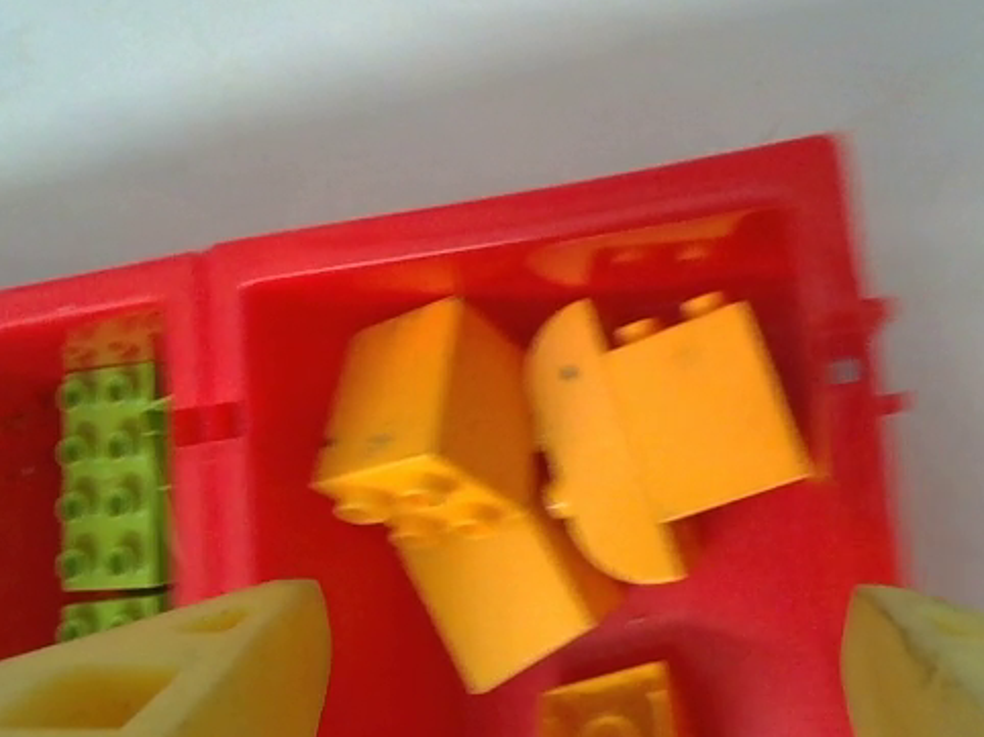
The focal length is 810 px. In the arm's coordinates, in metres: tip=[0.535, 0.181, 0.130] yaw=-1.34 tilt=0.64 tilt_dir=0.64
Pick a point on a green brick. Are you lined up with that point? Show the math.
Green brick: at (115, 415)
Spot straight below the gripper: (700, 530)
Error right in the image ≈ -0.165 m
Error up in the image ≈ 0.025 m
Image right, in the arm's axes = (cos(yaw), sin(yaw)) = (cos(-1.34), sin(-1.34)) = (0.229, -0.973)
Image up, in the arm's axes = (-sin(yaw), cos(yaw)) = (0.973, 0.229)
Move = error right × image right + error up × image up = -0.165 × (0.229, -0.973) + 0.025 × (0.973, 0.229) = (-0.013, 0.166) m
New position = tip + move = (0.535, 0.181) + (-0.013, 0.166) = (0.522, 0.347) m
Distance to move = √((-0.013)² + 0.166²) = 0.167 m
Lined up (within 0.02 m)? 0.167 ≥ 0.02, so no
